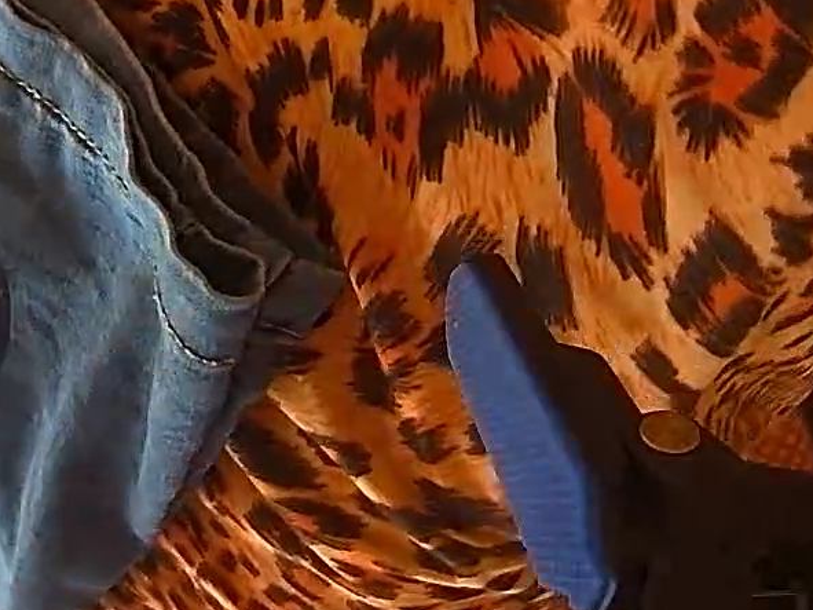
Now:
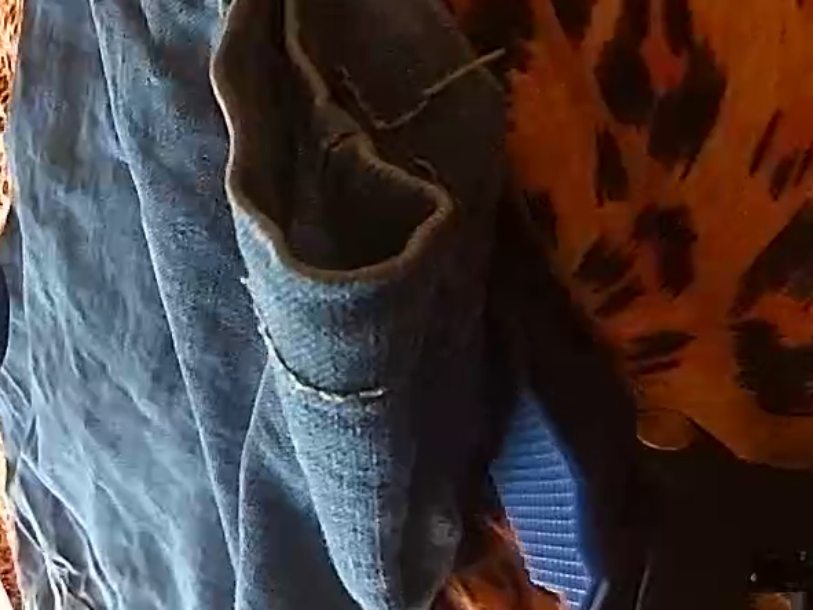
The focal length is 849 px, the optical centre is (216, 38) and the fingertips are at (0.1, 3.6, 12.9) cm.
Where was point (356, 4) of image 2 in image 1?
[164, 141]
